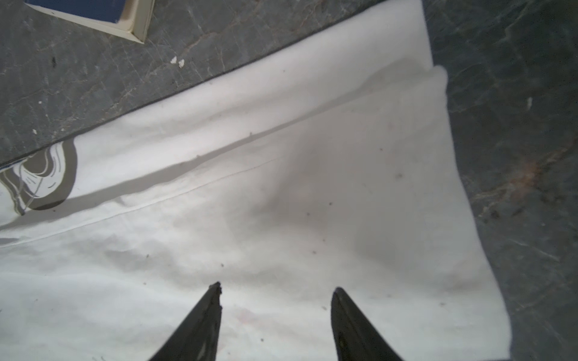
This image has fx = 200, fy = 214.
the book at (121, 18) left-right offset from the fingertips: left: 4.3 inches
TCP approach offset of the book at (121, 18): 4.6 inches
EE vertical move in image to aim at the book at (121, 18): up
